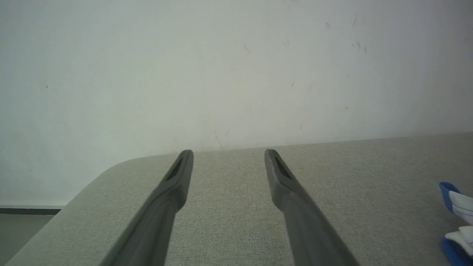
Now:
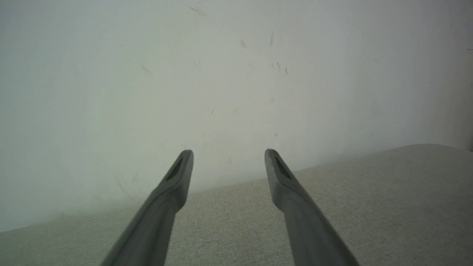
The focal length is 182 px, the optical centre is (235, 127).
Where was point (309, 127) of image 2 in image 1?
[380, 104]
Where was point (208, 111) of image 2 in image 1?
[289, 83]
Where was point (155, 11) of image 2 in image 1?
[259, 2]
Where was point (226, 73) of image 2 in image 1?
[309, 52]
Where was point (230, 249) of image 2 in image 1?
[310, 176]
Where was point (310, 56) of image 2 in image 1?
[392, 36]
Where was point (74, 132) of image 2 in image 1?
[193, 95]
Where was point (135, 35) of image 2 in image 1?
[242, 23]
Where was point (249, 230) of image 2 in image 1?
[323, 169]
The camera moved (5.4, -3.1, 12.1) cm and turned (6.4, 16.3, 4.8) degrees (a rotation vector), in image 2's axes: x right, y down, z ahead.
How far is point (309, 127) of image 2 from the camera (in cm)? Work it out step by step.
Match in image 1: (380, 104)
Lens distortion: small
Without the rotation = (380, 104) rotated by (-6.4, -16.3, -4.8) degrees = (307, 118)
Disparity in y = 118 - 127 = -9 px, too small to triangulate
Estimated depth ≈ 49.3 cm
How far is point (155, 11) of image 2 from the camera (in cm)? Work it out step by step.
Match in image 1: (259, 2)
Lens distortion: small
Without the rotation = (259, 2) rotated by (-6.4, -16.3, -4.8) degrees = (198, 29)
Disparity in x = 198 - 155 = 43 px
Pixels from centre = 198 - 235 = -37 px
Depth = (focal length · move right - pixels from centre · move ahead) / disparity = (182 · 5.4 - (-37) · 12.1) / 43 = (982.8 - (-447.7)) / 43 = 1430.5 / 43 = 33.3 cm
